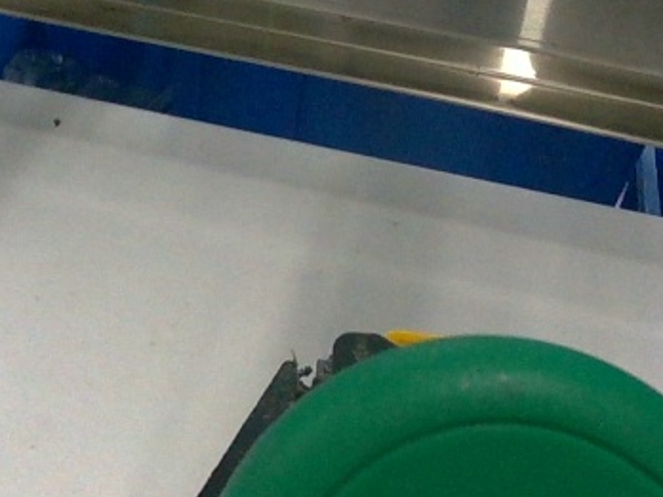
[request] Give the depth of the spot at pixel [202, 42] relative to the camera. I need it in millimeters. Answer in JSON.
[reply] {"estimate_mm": 344}
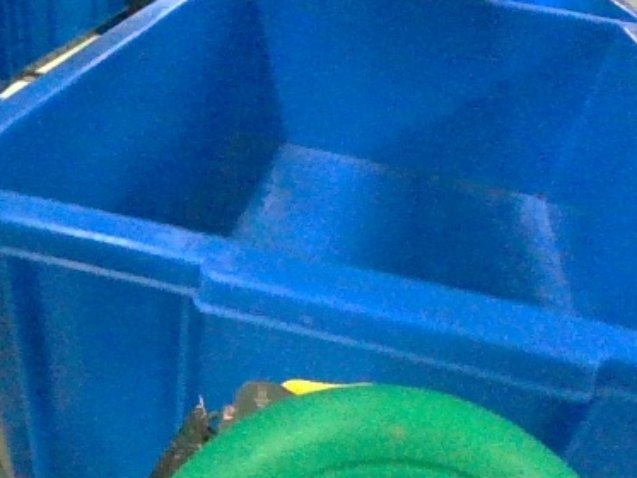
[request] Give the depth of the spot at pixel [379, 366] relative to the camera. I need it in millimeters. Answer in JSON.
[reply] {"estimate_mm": 232}
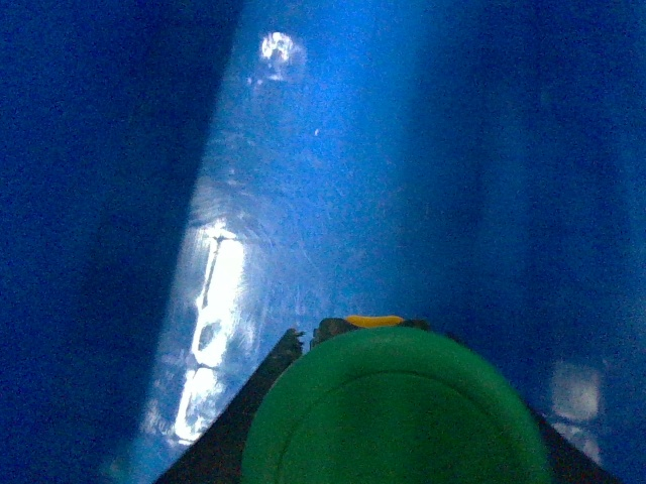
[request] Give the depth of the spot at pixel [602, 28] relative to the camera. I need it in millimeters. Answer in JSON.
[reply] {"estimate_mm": 249}
